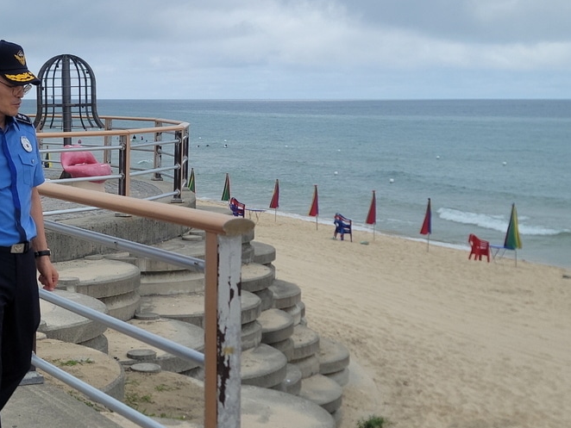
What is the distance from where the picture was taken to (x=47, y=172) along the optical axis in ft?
45.6

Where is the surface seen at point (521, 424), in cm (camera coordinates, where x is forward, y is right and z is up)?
(1012, 244, -220)

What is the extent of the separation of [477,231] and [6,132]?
33463 mm

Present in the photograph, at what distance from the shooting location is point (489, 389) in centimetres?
1153

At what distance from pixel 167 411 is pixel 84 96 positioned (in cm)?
1103

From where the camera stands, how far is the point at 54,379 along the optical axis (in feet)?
16.3

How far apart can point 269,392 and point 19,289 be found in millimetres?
3899

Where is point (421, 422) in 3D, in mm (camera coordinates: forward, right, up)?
(9618, 1351, -2107)

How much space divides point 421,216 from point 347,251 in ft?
47.2

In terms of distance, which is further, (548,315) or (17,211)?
(548,315)

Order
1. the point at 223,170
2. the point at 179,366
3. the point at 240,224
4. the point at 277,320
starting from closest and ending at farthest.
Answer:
the point at 240,224, the point at 179,366, the point at 277,320, the point at 223,170

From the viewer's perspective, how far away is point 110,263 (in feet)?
29.5

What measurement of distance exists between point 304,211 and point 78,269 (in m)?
32.5

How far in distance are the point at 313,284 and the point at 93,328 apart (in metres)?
12.6

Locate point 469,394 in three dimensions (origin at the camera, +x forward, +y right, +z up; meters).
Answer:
(11.10, 2.11, -2.10)

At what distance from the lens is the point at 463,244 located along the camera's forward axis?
103ft

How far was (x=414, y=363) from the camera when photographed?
12.4 meters

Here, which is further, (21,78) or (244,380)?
(244,380)

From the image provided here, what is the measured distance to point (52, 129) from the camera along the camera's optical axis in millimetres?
16344

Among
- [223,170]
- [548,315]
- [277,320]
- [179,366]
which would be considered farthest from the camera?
[223,170]

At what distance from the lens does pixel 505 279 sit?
2241 centimetres

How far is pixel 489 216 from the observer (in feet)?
135

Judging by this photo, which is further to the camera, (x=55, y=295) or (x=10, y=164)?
(x=55, y=295)
